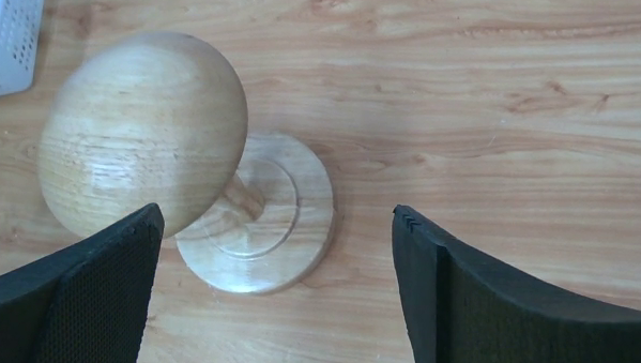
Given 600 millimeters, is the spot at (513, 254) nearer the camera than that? Yes.
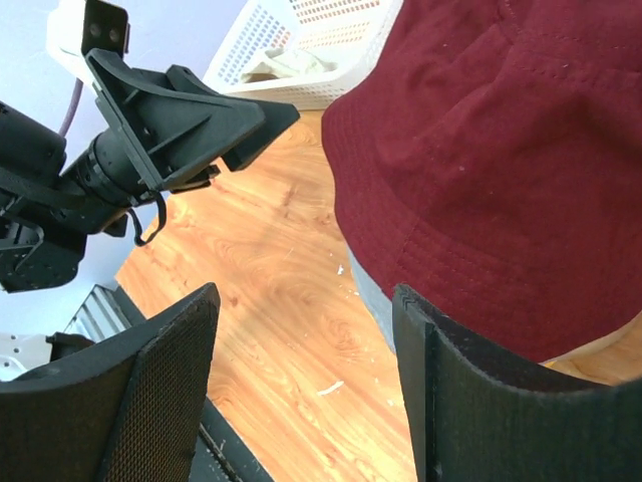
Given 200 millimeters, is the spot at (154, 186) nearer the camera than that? No.
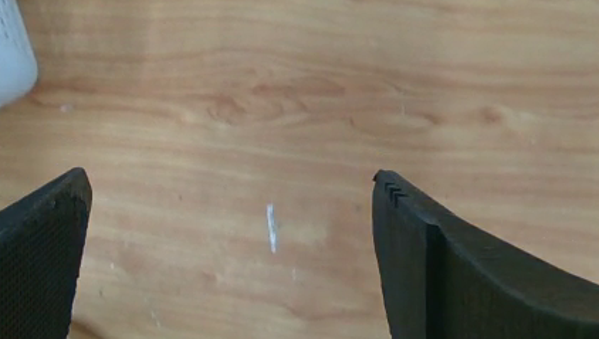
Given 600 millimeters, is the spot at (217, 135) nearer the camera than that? Yes.
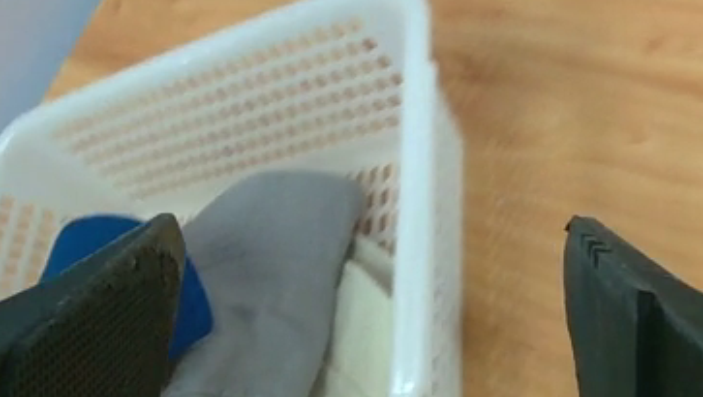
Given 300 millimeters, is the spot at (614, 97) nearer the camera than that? No.
